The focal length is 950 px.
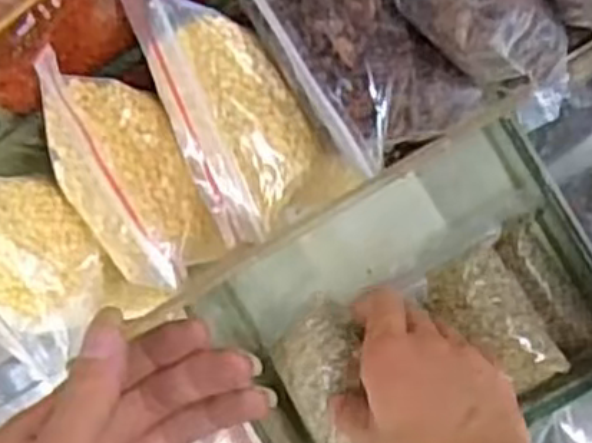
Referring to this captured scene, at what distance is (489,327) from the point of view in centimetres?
52.8

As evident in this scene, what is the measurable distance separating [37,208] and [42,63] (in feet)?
0.235

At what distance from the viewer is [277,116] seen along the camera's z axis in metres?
0.415

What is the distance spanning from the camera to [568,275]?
56.5 centimetres

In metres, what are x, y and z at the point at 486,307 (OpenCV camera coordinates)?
(0.107, 0.048, 0.531)

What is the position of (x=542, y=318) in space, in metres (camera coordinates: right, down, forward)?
(0.145, 0.057, 0.551)

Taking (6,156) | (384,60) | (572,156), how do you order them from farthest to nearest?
(572,156), (6,156), (384,60)

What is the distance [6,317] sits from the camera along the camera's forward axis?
0.446m

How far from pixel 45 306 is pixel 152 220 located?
0.073m

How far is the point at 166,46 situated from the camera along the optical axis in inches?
16.08

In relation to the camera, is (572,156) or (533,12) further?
(572,156)

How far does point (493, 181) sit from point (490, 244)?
0.059 m

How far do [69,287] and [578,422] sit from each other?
270 millimetres

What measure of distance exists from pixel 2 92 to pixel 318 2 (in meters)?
0.152

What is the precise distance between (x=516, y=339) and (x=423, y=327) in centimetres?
6.6

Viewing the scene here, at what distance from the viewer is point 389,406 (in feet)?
1.474

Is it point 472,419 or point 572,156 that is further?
point 572,156

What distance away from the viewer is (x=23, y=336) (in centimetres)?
44.8

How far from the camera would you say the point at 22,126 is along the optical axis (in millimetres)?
452

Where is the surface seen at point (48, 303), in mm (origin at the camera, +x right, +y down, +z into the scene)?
(-113, 38, 447)

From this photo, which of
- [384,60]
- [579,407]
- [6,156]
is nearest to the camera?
[384,60]

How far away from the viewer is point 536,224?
57.3cm

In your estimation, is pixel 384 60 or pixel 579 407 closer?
pixel 384 60
